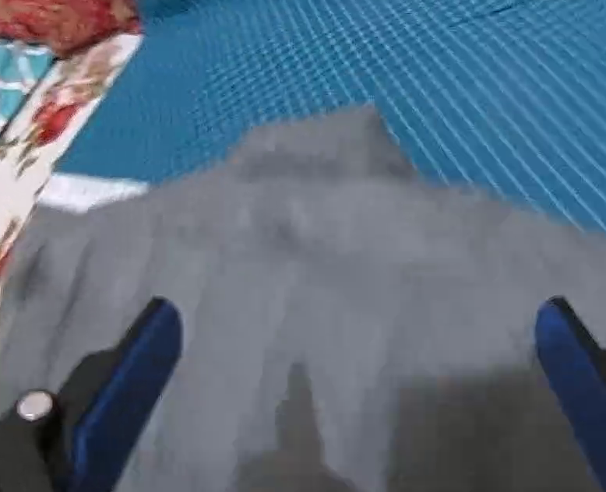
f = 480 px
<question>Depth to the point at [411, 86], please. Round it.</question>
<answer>Approximately 13 inches.</answer>
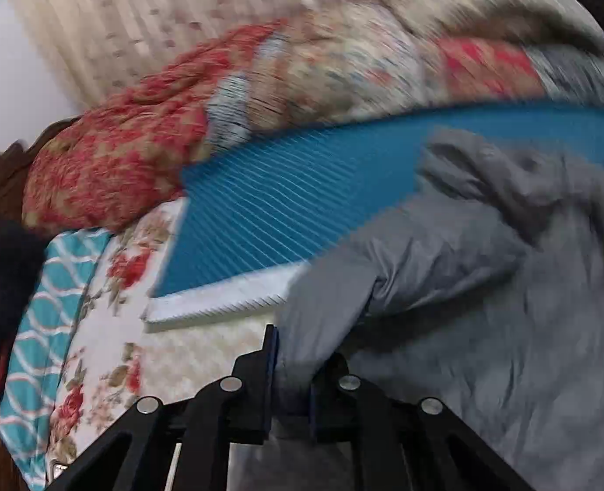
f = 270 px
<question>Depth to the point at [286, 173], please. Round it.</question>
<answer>Approximately 17 inches.</answer>
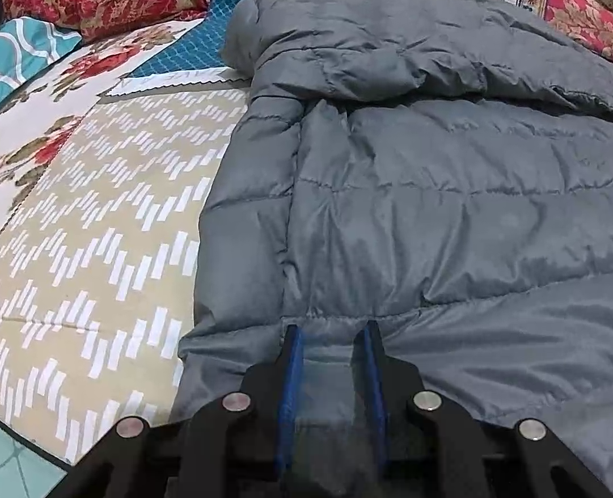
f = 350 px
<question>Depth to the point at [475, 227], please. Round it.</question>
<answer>Approximately 5 inches.</answer>
